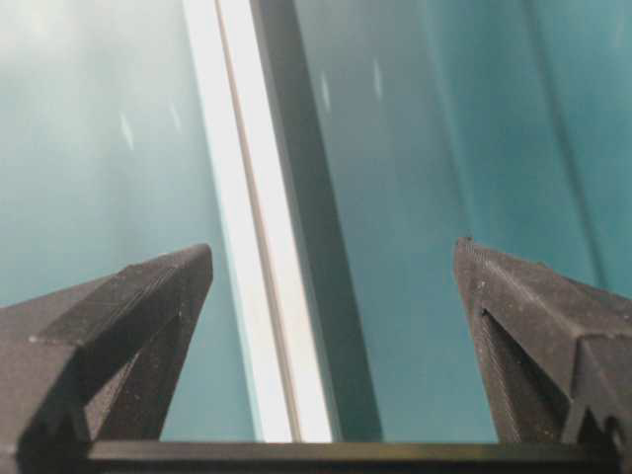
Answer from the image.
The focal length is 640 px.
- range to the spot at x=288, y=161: 35cm
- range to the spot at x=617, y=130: 34cm
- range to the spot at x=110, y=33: 37cm
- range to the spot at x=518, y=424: 12cm
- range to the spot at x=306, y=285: 34cm
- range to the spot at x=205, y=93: 36cm
